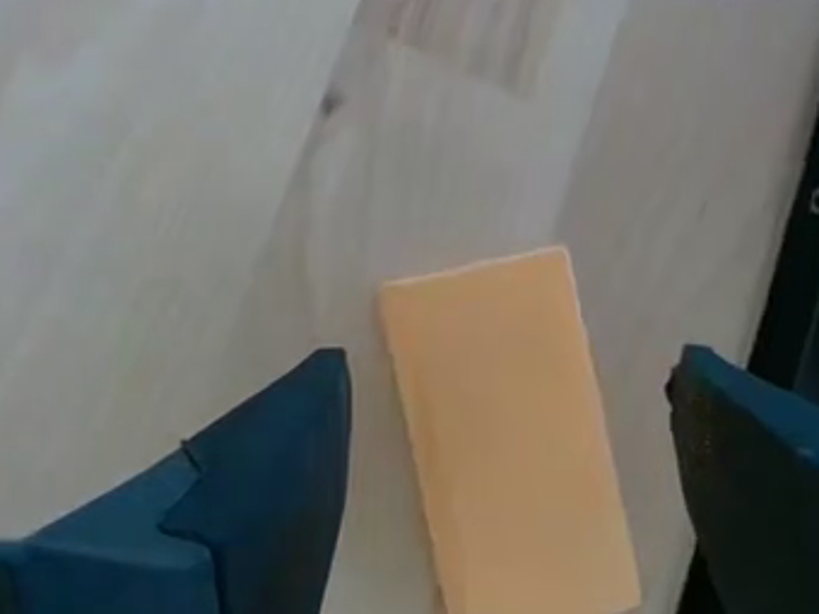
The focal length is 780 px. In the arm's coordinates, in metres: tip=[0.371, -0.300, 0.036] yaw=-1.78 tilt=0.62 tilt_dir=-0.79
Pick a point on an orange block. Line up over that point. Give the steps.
Orange block: pixel (509, 446)
Where the gripper would land: (451, 391)
Offset right in the image: about 0.010 m
Offset up in the image: about -0.008 m
Image right, in the arm's axes = (cos(yaw), sin(yaw)) = (cos(-1.78), sin(-1.78)) = (-0.208, -0.978)
Image up, in the arm's axes = (-sin(yaw), cos(yaw)) = (0.978, -0.208)
Move = offset right * image right + offset up * image up = 0.010 * (-0.208, -0.978) + (-0.008) * (0.978, -0.208) = (-0.010, -0.008) m
New position = tip + move = (0.371, -0.300) + (-0.010, -0.008) = (0.361, -0.308) m
Length of the move = sqrt((-0.010)^2 + (-0.008)^2) = 0.013 m
Lined up before the move (within 0.02 m)? 0.013 < 0.02, so yes
